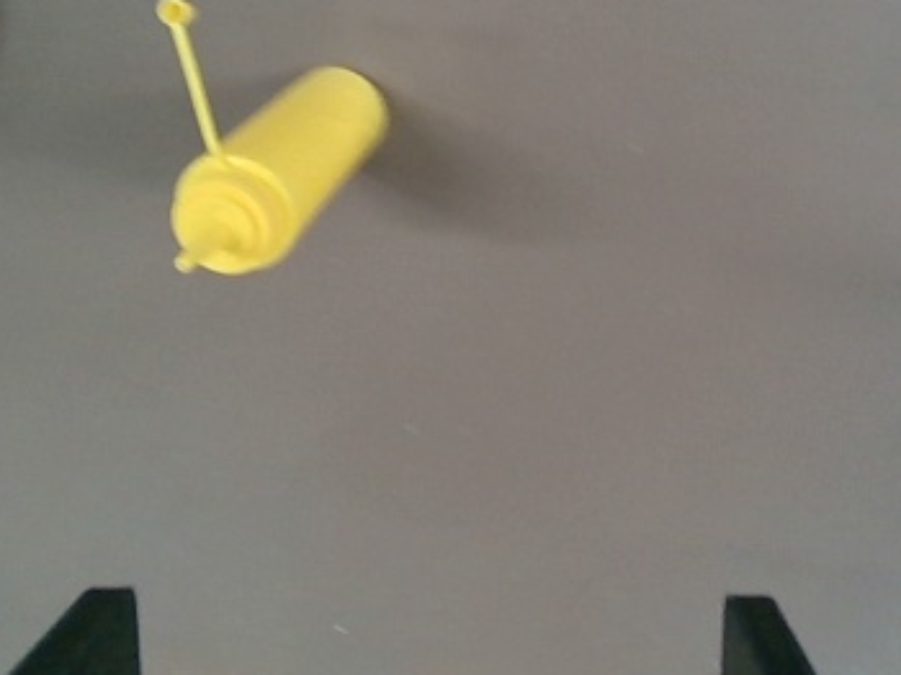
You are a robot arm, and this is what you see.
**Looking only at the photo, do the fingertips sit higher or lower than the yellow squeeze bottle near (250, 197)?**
lower

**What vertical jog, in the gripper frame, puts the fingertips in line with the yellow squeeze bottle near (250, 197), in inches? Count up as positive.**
2.2

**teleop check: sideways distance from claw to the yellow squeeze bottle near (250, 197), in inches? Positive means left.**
3.2

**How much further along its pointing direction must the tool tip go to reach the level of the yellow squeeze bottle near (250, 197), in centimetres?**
20.8

